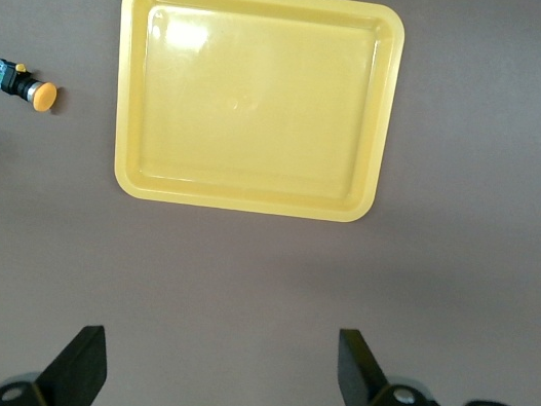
Report the point-to-point distance between point (418, 366) and point (40, 11). (Unit: millimetres) Tell me briefly.
Answer:
It comes to 713 millimeters.
Okay, point (40, 11) versus point (418, 366): which one's closer to the camera? Tell me briefly.
Answer:
The nearer one is point (40, 11).
So how far away from us is point (53, 131) in this picture? (Unit: millimetres) Tell me briefly.
Answer:
Looks like 507 millimeters.
Which one's further back, point (94, 153) or point (446, 392)? Tell me briefly.
Answer:
Point (446, 392) is further.
Could you estimate how far point (139, 385) is from the camera? (Unit: millimetres) Tell me briefly.
Answer:
About 603 millimeters.
What depth does the camera see point (129, 314) at? (Unit: millimetres) Tell me briefly.
Answer:
Maybe 573 millimeters.
Report the point-to-point distance between point (446, 392) and point (94, 153). (Unit: millimetres) Tell me briefly.
Answer:
I'd say 622 millimeters.
